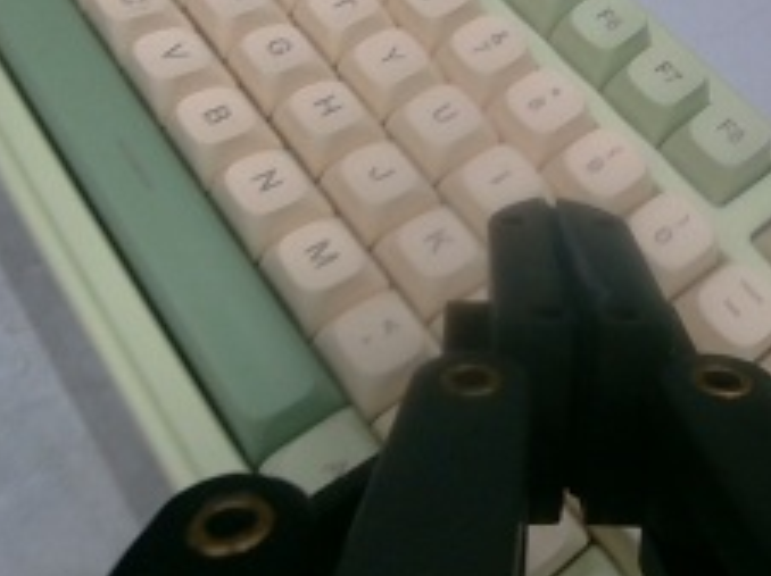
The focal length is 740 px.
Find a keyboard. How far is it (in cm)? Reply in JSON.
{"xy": [288, 56], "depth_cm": 15.5}
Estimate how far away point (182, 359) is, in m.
0.130
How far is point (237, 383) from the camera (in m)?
0.120
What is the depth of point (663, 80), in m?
0.160
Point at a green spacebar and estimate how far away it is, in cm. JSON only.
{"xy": [257, 369], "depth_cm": 12.1}
